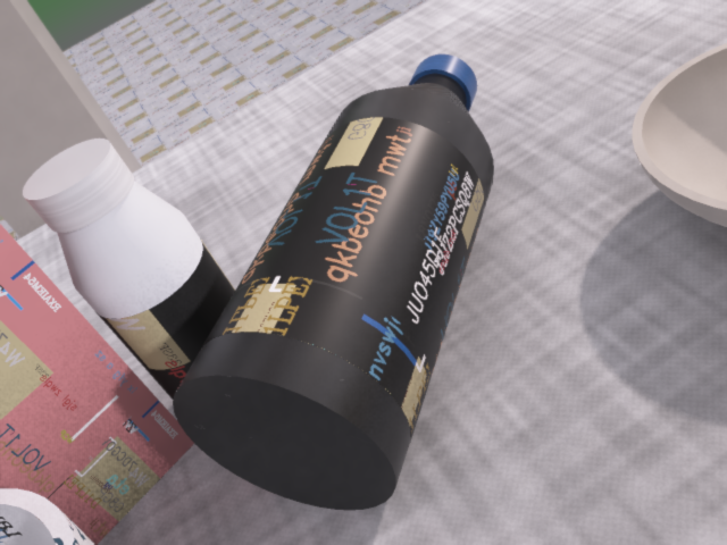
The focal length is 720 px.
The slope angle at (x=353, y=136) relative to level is 1 deg.
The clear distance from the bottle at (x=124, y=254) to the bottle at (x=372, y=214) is 0.4 centimeters.
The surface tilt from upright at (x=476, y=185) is 3 deg.
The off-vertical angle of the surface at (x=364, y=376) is 30 deg.
